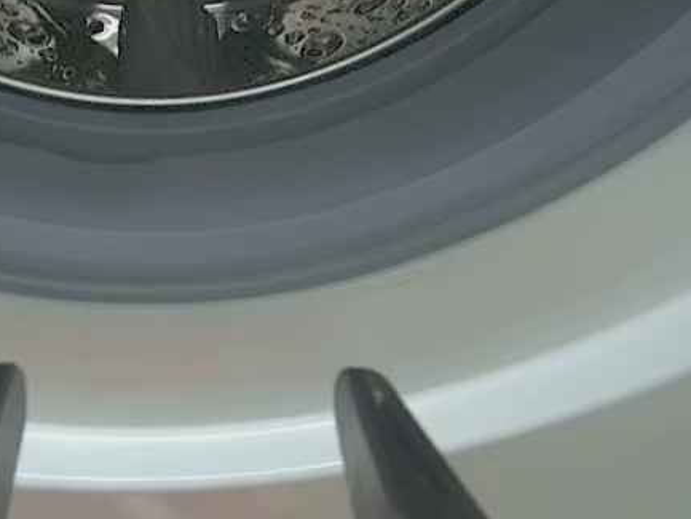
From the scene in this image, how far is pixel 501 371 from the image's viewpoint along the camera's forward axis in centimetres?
23.0

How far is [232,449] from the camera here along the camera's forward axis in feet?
0.76

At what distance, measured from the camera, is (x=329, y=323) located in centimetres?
21.8

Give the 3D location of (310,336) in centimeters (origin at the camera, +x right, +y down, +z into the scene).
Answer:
(-1.0, 2.2, 22.0)

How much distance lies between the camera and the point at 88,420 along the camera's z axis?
22.1 centimetres

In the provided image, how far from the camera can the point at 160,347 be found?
21.4cm

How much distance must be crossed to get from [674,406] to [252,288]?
124mm

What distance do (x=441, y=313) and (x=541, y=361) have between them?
32 mm

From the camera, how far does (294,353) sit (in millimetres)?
224

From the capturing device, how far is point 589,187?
0.20m

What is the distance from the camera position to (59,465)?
0.22 meters

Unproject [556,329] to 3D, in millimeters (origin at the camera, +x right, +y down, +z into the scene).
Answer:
(56, 20, 224)

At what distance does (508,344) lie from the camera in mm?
227

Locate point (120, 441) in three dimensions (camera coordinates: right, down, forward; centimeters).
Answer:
(-6.6, 5.4, 22.2)
